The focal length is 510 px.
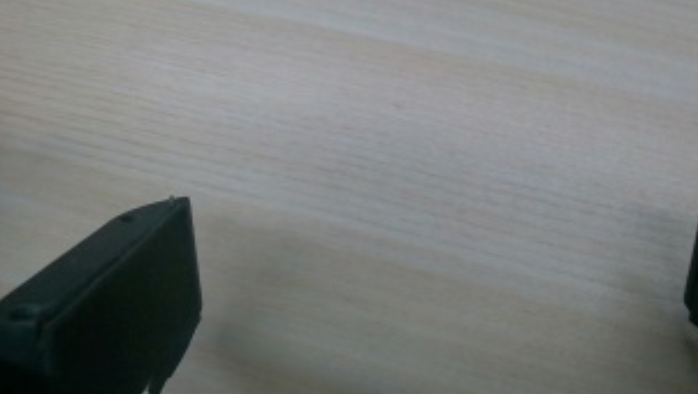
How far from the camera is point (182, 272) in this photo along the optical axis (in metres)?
0.080

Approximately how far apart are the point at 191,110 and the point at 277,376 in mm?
66

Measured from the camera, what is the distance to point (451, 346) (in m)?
0.099

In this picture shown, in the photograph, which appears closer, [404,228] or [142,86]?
[404,228]

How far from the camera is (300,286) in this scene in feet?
0.350

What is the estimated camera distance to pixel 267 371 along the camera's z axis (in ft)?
0.332

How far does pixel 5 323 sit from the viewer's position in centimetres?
5.5

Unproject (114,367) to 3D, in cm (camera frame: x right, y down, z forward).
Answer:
(-2.9, 2.1, 6.6)

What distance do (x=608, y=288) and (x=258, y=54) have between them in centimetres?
9.9

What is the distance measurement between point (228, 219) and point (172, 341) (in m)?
0.040

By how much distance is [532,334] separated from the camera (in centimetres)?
9.8

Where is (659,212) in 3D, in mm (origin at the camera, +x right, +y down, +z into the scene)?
(68, 3, 104)

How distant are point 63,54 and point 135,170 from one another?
4.3 cm

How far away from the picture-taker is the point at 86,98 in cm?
13.1

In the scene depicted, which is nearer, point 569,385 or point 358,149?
point 569,385

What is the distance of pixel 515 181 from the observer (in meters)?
0.110

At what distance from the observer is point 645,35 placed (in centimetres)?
12.1

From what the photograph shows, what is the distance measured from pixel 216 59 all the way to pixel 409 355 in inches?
3.42

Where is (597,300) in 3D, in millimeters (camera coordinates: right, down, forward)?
(50, 21, 99)

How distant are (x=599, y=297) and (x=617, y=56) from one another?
0.202 feet
